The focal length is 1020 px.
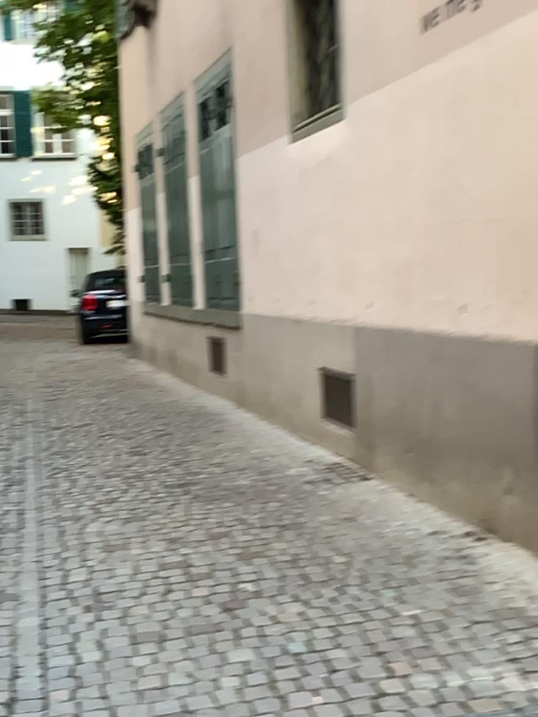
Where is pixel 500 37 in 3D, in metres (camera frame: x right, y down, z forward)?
(0.97, -1.34, 4.34)

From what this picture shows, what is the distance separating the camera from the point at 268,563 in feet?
14.3

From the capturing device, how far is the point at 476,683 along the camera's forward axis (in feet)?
9.87

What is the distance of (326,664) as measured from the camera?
10.6 feet

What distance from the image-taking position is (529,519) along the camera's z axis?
4204mm

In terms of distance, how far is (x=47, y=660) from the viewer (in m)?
3.39

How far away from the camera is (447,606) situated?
3.69 m

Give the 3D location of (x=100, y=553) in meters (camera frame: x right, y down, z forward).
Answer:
(-0.76, 0.88, 4.60)

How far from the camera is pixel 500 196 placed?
4.38 meters

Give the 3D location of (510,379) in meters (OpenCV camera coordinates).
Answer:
(1.04, 0.09, 4.38)

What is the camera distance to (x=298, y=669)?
3.21 meters

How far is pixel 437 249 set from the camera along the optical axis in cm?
496
